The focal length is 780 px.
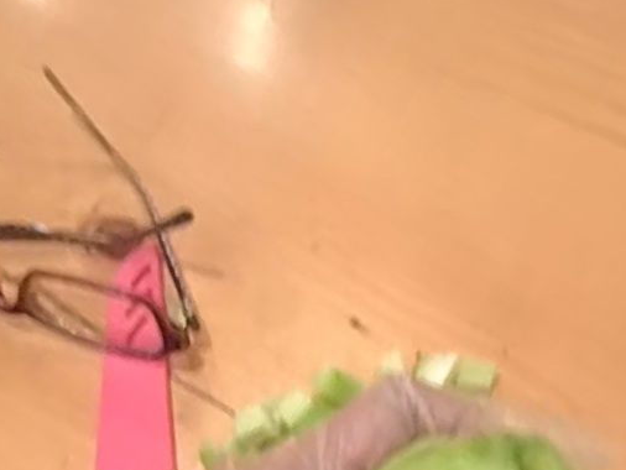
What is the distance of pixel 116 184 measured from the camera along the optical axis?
1.062 ft

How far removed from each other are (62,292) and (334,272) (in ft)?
0.327

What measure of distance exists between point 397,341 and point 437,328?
1.6 cm

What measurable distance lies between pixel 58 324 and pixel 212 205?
0.074 meters

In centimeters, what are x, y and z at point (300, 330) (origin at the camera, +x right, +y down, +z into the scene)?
(-0.5, 3.5, 28.6)

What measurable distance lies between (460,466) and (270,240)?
166 millimetres

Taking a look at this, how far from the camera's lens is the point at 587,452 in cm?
25.6

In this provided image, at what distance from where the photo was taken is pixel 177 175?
0.323m

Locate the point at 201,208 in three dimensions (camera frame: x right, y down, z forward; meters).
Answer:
(-0.045, -0.011, 0.312)

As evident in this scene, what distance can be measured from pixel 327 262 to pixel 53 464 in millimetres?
120

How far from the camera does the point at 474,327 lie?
0.936ft

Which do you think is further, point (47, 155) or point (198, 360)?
point (47, 155)

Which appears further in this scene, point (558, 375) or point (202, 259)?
point (202, 259)

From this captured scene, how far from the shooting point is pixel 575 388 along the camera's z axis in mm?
271

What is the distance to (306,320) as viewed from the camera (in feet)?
0.944

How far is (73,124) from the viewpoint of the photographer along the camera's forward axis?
1.088 feet

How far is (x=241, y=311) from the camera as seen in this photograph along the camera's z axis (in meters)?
0.290

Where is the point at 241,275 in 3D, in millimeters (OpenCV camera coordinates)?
(-27, 15, 298)

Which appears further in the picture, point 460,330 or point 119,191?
point 119,191

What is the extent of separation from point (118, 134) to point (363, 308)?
129mm

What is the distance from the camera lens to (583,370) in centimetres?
27.5
